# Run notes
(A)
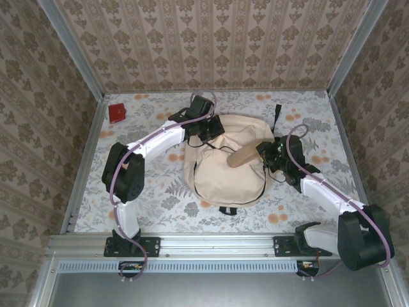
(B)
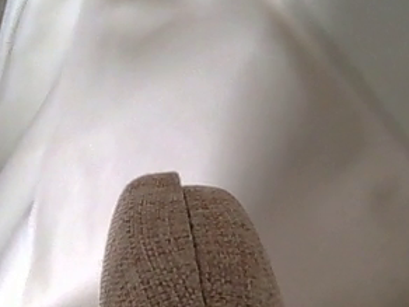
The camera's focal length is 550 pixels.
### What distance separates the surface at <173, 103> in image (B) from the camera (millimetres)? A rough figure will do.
178 mm

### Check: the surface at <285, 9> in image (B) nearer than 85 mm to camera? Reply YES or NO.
NO

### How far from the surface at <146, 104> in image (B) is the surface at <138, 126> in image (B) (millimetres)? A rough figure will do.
8 mm

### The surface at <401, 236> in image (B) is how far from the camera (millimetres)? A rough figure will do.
136 mm

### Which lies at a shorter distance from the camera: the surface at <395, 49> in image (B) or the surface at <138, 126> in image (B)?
the surface at <395, 49> in image (B)

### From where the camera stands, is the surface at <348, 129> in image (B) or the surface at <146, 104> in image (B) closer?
the surface at <348, 129> in image (B)

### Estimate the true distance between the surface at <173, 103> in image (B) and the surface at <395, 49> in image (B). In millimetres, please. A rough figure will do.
70 mm

